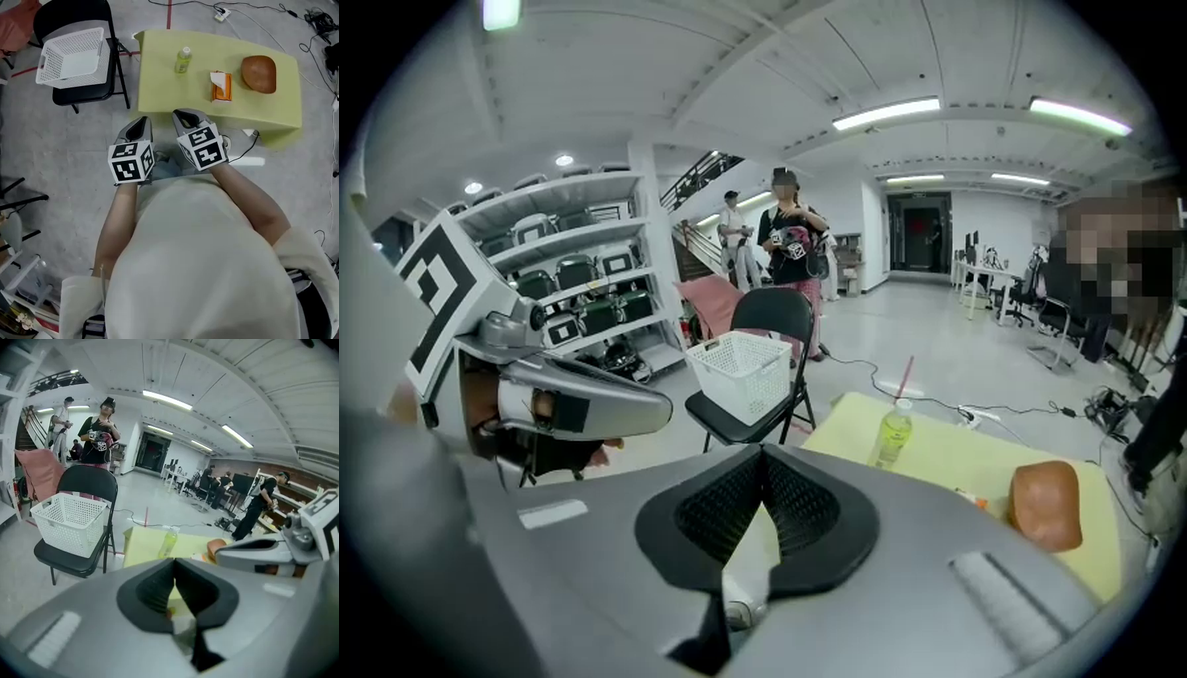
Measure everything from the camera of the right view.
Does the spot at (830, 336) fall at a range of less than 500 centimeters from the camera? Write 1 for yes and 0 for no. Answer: 1
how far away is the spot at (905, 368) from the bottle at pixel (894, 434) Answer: about 145 centimeters
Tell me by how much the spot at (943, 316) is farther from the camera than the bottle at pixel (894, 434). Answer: about 197 centimeters
